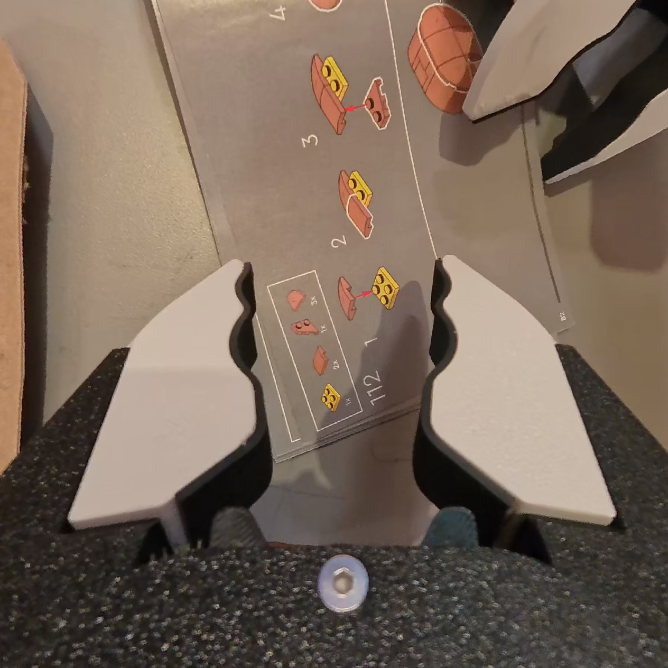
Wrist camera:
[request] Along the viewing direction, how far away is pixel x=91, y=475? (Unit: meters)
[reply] Pixel x=91, y=475 sits about 0.070 meters away.
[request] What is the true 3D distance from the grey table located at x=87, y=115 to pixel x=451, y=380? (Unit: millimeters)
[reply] That's roughly 136 millimeters.
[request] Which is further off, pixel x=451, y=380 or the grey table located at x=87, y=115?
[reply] The grey table located at x=87, y=115, by depth.
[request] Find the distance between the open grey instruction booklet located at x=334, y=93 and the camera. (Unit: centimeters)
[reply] It's roughly 14.2 centimeters from the lens.
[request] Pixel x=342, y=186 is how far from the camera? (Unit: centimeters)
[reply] That's 15.1 centimeters.
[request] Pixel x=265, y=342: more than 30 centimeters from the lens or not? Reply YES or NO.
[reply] NO
